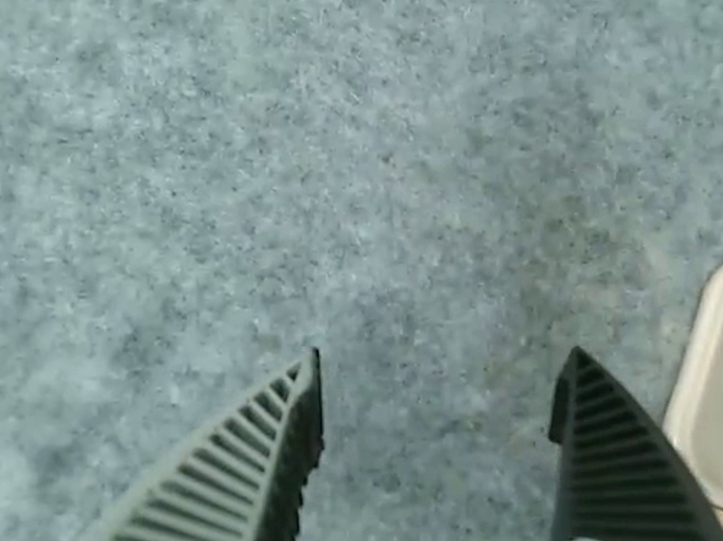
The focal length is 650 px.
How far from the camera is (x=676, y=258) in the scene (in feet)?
0.592

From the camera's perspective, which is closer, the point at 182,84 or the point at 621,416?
the point at 621,416

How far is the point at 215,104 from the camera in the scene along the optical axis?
0.551 feet

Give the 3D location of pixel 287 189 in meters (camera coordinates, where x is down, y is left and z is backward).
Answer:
(-0.020, 0.019, -0.167)

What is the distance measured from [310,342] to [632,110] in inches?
4.38

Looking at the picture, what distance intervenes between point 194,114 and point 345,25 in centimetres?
4.6

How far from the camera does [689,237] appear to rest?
182mm

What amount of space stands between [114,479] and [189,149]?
0.081 meters

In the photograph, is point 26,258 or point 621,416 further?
point 26,258

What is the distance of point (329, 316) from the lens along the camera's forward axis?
0.164 m

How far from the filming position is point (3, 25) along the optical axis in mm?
164

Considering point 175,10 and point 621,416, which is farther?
point 175,10

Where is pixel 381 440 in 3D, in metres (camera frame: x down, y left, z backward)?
(0.043, -0.005, -0.162)

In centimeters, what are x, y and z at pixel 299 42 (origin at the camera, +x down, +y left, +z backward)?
(-5.9, 1.6, -17.3)

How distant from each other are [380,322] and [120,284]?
2.49 inches

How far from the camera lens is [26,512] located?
15.1 cm

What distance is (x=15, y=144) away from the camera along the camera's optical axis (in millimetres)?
161

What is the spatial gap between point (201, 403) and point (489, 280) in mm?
79

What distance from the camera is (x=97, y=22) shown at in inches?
6.56

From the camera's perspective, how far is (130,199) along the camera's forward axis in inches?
6.38

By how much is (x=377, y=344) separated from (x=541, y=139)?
0.073 meters
